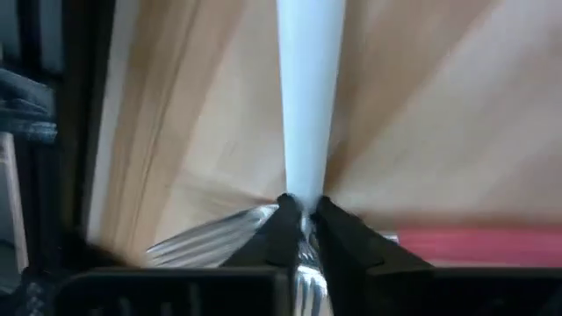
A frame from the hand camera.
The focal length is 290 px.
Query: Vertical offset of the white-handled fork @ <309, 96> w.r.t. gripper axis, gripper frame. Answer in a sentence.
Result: The vertical component of the white-handled fork @ <309, 96>'s offset from the gripper axis, in the wrist image, is 4.5 cm up.
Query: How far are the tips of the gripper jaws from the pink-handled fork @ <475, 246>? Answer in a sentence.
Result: The pink-handled fork @ <475, 246> lies roughly 6.0 cm from the fingertips.
